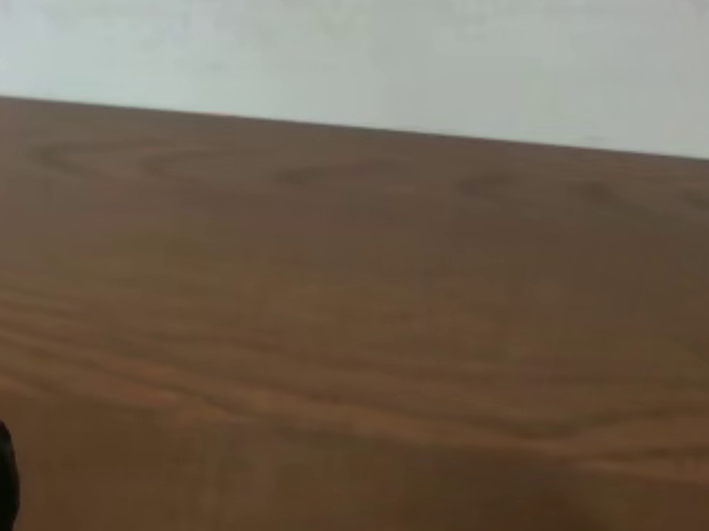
The spot at pixel <254, 387> sits 35 cm from the camera.
The estimated depth of the spot at pixel <287, 407> from the camera is 34 cm.
In the comparison between the spot at pixel <601, 276> and the spot at pixel <696, 116>, the closer to the camera is the spot at pixel <601, 276>.
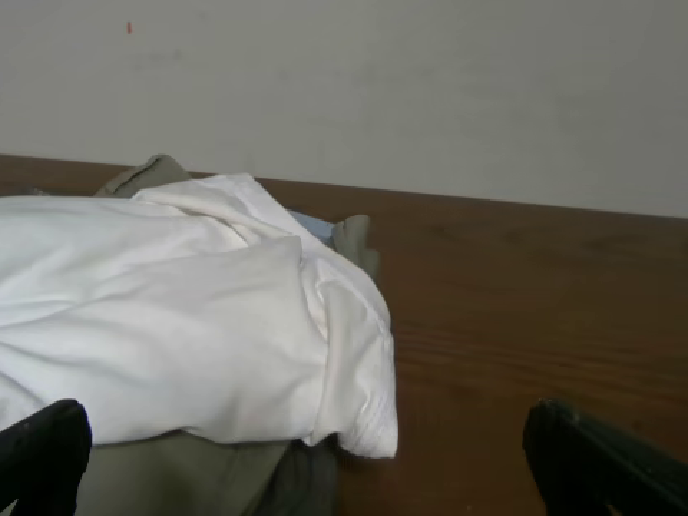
The spot at pixel <148, 326> sits 20 cm from the camera.
The estimated depth of the spot at pixel <131, 334> from the camera is 20 cm.
In the comparison between the spot at pixel <564, 291> and the spot at pixel <281, 470>, the closer to the camera is the spot at pixel <281, 470>.
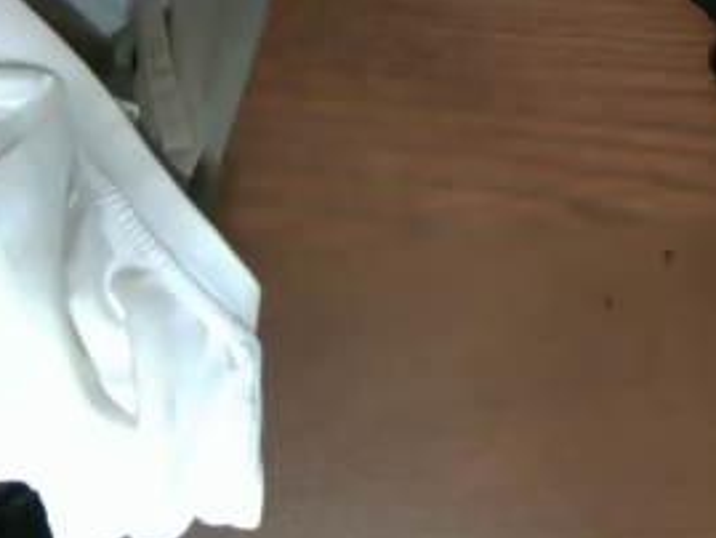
The spot at pixel <680, 267> sits 39 cm from the camera.
The estimated depth of the spot at pixel <118, 129> from the camera is 26 cm.
In the comparison between the spot at pixel <672, 371> and the spot at pixel <89, 456>, the closer to the camera is the spot at pixel <89, 456>.
